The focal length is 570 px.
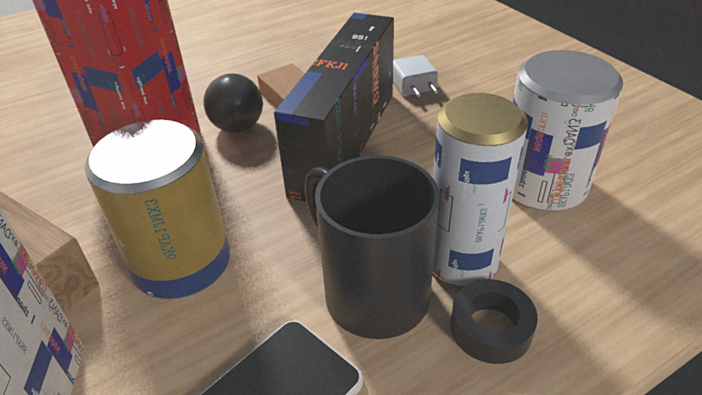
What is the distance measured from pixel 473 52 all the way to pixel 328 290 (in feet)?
1.328

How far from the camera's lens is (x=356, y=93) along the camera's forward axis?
483 mm

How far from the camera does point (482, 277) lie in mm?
405

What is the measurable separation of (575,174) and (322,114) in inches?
7.84

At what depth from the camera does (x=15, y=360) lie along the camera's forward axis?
0.302 meters

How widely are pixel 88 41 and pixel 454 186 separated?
0.306 m

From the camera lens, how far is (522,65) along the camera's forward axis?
433 mm

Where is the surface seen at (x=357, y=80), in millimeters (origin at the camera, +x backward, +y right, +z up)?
(-480, 6, 98)

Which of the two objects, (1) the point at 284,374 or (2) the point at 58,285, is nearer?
(1) the point at 284,374

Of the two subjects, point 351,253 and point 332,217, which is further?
point 332,217

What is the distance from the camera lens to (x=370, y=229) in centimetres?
41.6

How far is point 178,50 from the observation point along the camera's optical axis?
509mm

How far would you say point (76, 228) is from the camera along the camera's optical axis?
474mm

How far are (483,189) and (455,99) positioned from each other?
0.191 feet

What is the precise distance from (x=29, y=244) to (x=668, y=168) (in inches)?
20.26

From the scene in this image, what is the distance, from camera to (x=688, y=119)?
1.834 ft

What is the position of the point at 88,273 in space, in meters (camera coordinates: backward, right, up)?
(-0.413, -0.189, -0.055)

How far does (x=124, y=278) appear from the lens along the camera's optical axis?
0.431 metres

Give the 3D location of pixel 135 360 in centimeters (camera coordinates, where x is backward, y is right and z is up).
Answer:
(-37.8, -14.2, -10.8)

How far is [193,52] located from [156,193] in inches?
15.61

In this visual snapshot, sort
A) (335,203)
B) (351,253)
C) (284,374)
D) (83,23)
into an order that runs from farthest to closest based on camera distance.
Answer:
(83,23)
(335,203)
(284,374)
(351,253)

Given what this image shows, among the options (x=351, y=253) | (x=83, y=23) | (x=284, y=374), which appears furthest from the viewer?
(x=83, y=23)
